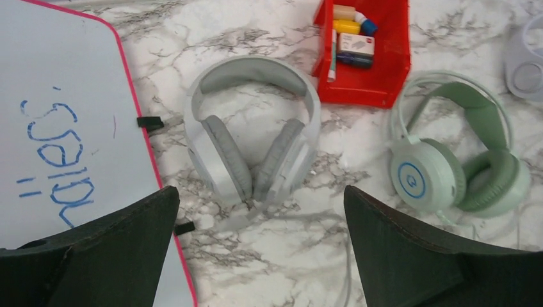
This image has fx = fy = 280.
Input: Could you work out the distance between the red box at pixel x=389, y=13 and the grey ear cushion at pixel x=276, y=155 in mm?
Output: Best guess: 295 mm.
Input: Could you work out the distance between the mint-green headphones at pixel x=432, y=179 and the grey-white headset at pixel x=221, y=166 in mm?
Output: Best guess: 259 mm.
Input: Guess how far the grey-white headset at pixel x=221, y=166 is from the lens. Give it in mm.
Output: Approximately 310 mm.
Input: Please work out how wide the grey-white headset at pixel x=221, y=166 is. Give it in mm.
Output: Approximately 177 mm.
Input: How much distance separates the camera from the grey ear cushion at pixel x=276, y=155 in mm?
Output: That's 323 mm.
